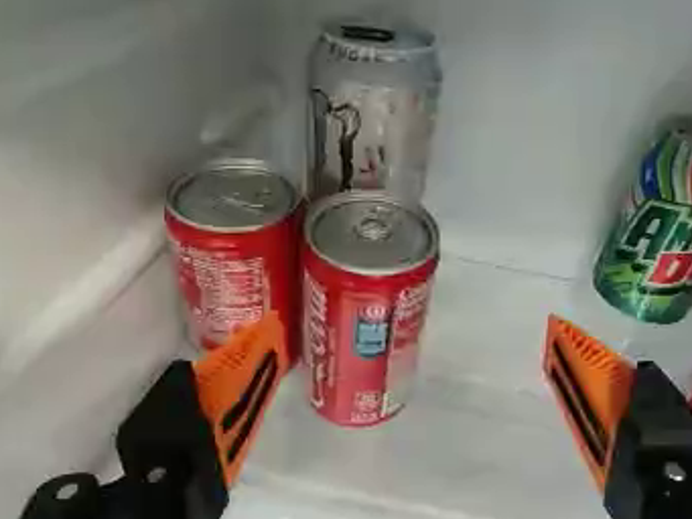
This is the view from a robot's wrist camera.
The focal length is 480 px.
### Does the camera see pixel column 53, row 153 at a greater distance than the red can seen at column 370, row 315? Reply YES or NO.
NO

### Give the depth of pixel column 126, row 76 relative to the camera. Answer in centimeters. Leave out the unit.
18.8

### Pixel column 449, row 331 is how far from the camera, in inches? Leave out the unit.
13.1

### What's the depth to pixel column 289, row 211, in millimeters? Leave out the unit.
211

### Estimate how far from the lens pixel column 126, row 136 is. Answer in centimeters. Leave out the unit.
19.7

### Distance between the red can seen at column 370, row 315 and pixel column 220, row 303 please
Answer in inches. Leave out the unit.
2.8

